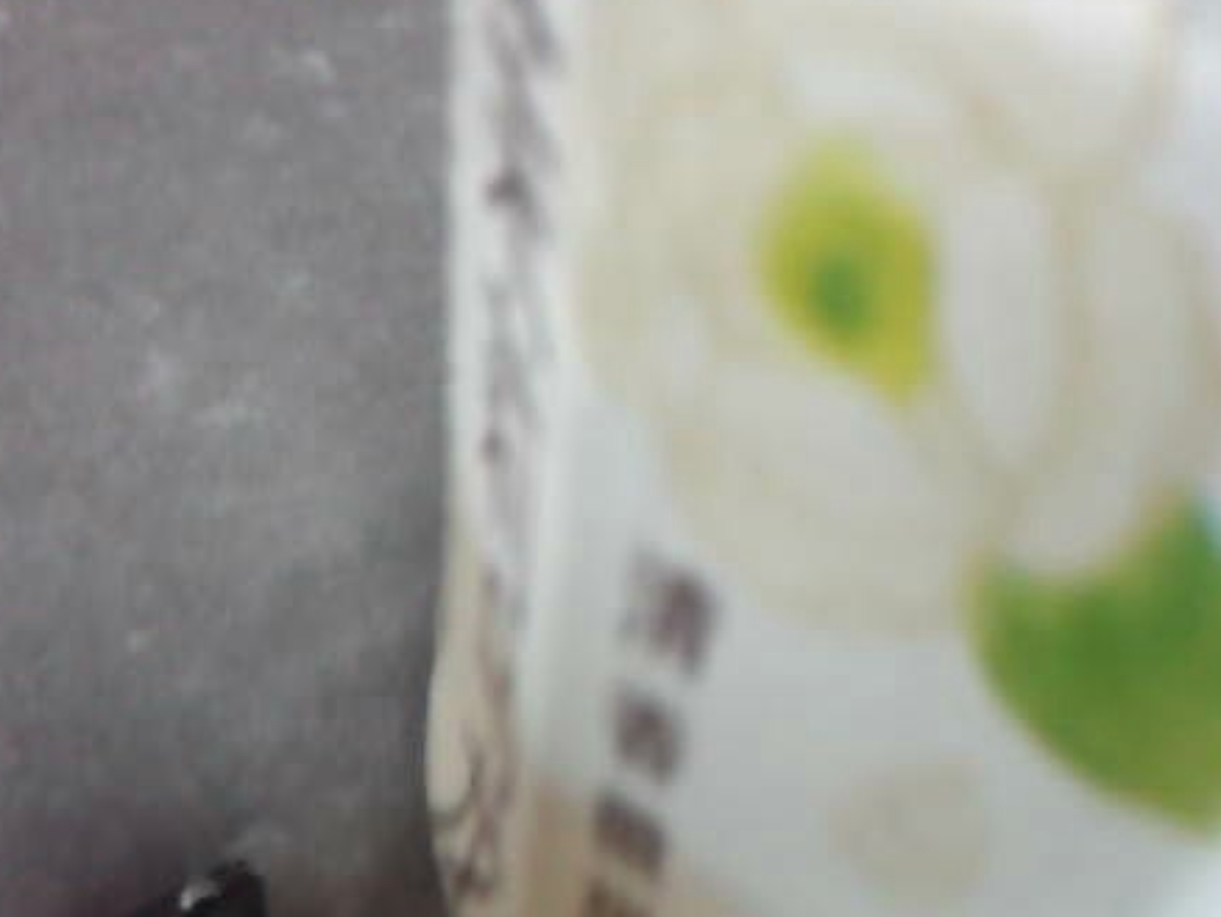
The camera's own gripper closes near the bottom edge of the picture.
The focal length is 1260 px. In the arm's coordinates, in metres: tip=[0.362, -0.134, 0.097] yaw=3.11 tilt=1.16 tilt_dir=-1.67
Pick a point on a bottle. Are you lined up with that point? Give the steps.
Bottle: pixel (940, 614)
Spot straight below the gripper: (746, 890)
Offset right in the image ~ 0.014 m
Offset up in the image ~ 0.011 m
Image right, in the arm's axes = (cos(yaw), sin(yaw)) = (cos(3.11), sin(3.11)) = (-1.000, 0.032)
Image up, in the arm's axes = (-sin(yaw), cos(yaw)) = (-0.032, -1.000)
Move = offset right * image right + offset up * image up = 0.014 * (-1.000, 0.032) + 0.011 * (-0.032, -1.000) = (-0.014, -0.011) m
Goal = tip + move = (0.362, -0.134) + (-0.014, -0.011) = (0.348, -0.145) m
Distance to move = sqrt((-0.014)**2 + (-0.011)**2) = 0.018 m
Lined up (within 0.02 m)? 0.018 < 0.02, so yes
